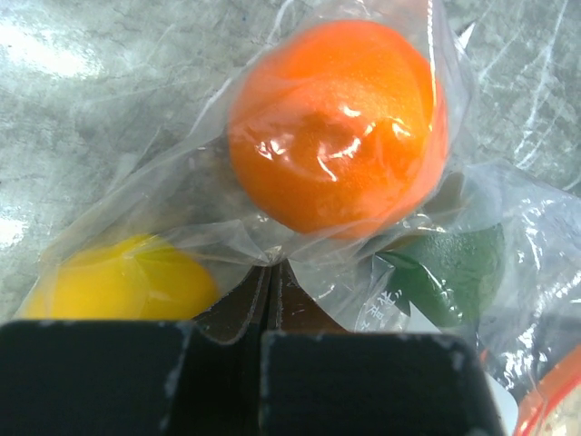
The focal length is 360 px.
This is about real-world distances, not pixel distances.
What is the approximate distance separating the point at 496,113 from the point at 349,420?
256mm

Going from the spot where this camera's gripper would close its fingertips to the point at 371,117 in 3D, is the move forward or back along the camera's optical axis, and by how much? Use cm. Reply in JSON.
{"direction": "back", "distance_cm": 4.7}

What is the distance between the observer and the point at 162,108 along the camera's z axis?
136 mm

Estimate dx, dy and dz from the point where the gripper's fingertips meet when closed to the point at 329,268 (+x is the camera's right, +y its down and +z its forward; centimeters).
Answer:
(2.6, 0.6, 2.8)

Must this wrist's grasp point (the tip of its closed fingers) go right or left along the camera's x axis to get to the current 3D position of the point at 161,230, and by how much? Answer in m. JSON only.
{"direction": "left", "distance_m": 0.048}

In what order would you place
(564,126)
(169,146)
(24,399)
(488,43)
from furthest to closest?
(564,126) → (488,43) → (169,146) → (24,399)

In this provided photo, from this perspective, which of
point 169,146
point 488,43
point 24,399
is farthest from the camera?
point 488,43

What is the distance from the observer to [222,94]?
14.6 cm

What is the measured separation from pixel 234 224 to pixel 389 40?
95 millimetres

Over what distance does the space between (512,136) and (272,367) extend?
0.904 ft

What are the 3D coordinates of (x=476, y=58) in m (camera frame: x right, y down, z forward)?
(0.111, -0.096, 0.209)

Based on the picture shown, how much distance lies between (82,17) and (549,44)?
278 millimetres

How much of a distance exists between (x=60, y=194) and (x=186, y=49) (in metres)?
0.072

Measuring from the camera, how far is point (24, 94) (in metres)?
0.116

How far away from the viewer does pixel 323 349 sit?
0.105ft

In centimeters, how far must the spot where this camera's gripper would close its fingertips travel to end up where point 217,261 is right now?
2.7

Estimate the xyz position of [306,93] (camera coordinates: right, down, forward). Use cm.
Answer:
(0.5, -3.7, 10.2)

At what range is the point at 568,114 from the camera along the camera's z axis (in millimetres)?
272

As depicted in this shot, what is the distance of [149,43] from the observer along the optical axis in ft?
0.422

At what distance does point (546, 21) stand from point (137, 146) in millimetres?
267

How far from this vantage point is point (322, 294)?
0.184 m

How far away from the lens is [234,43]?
0.143 meters

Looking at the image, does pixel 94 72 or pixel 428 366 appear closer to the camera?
pixel 428 366

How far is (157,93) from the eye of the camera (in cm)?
13.4

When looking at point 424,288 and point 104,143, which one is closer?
point 104,143

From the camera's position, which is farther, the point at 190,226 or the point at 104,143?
the point at 190,226

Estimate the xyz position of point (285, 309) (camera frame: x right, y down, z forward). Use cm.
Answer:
(-0.1, 2.2, 8.9)
